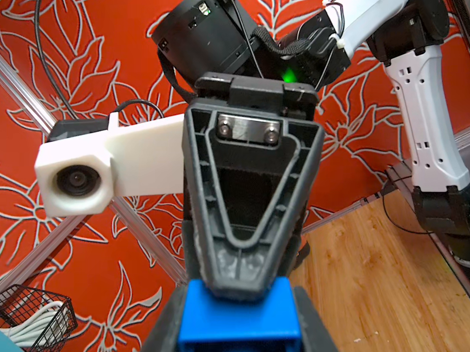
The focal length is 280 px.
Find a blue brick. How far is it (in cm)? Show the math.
Pixel: (238, 330)
Edge pixels: (178, 339), (300, 339)
Size in pixels = 300 - 178 = 122 px
Real size: about 2.9 cm
Distance = focal length * real size / size in pixels = 280 * 2.9 / 122 = 6.7 cm
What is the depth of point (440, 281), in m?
0.46
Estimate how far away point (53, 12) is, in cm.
72.9
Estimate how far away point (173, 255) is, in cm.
98.5
